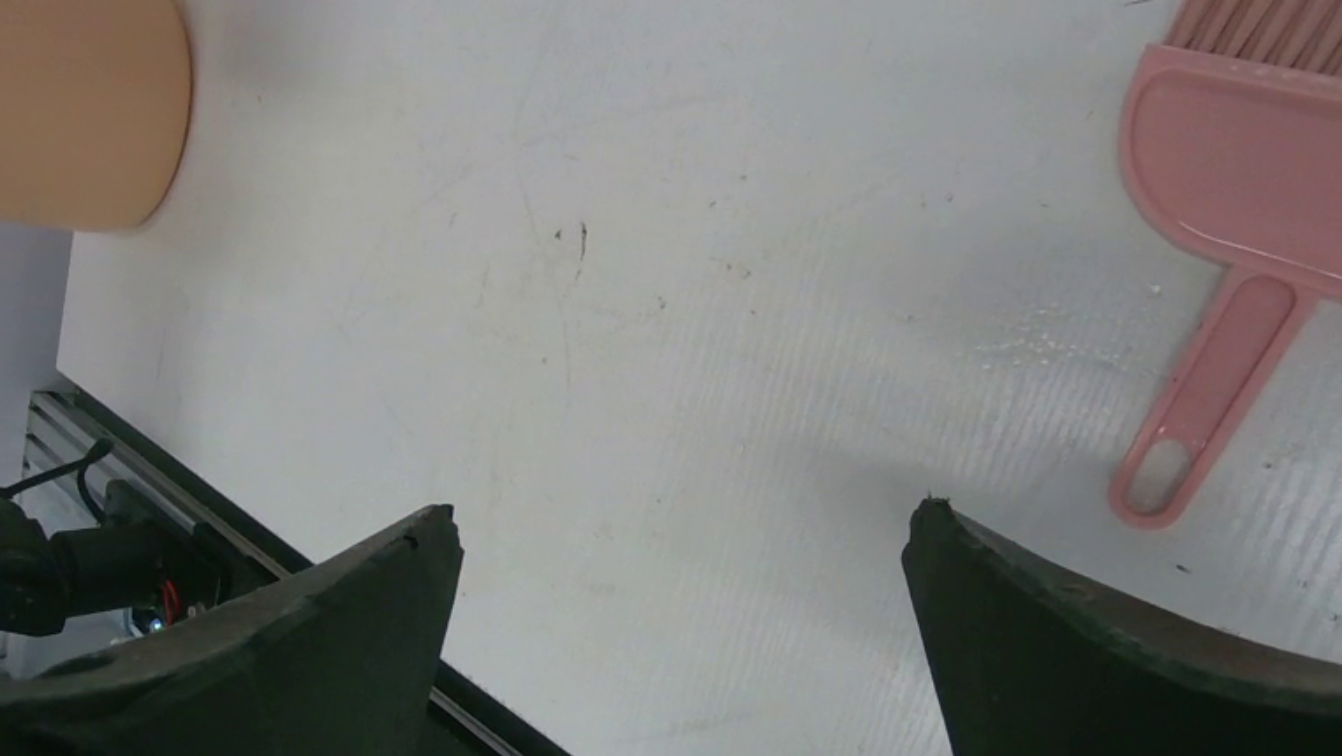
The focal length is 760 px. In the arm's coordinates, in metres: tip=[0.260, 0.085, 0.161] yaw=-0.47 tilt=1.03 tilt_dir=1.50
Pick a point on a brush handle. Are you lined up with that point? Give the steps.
Brush handle: at (1261, 309)
Where the gripper would land, going straight down: (908, 489)
Offset right in the picture: about 0.103 m
Offset up in the picture: about 0.054 m
Picture right, in the arm's axes = (cos(yaw), sin(yaw)) = (cos(-0.47), sin(-0.47)) = (0.892, -0.453)
Picture up, in the arm's axes = (-sin(yaw), cos(yaw)) = (0.453, 0.892)
Move = offset right * picture right + offset up * picture up = 0.103 * (0.892, -0.453) + 0.054 * (0.453, 0.892) = (0.116, 0.002) m
New position = tip + move = (0.260, 0.085) + (0.116, 0.002) = (0.376, 0.087) m
Distance to move = sqrt(0.116^2 + 0.002^2) = 0.116 m
Lined up (within 0.02 m)? 0.116 >= 0.02, so no
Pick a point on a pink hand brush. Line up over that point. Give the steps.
Pink hand brush: at (1277, 140)
Where the gripper would land, going straight down: (908, 489)
Offset right in the picture: about 0.107 m
Offset up in the picture: about 0.100 m
Picture right, in the arm's axes = (cos(yaw), sin(yaw)) = (cos(-0.47), sin(-0.47)) = (0.892, -0.453)
Picture up, in the arm's axes = (-sin(yaw), cos(yaw)) = (0.453, 0.892)
Move = offset right * picture right + offset up * picture up = 0.107 * (0.892, -0.453) + 0.100 * (0.453, 0.892) = (0.141, 0.041) m
New position = tip + move = (0.260, 0.085) + (0.141, 0.041) = (0.401, 0.126) m
Distance to move = sqrt(0.141^2 + 0.041^2) = 0.147 m
Lined up already (within 0.02 m)? 0.147 >= 0.02, so no
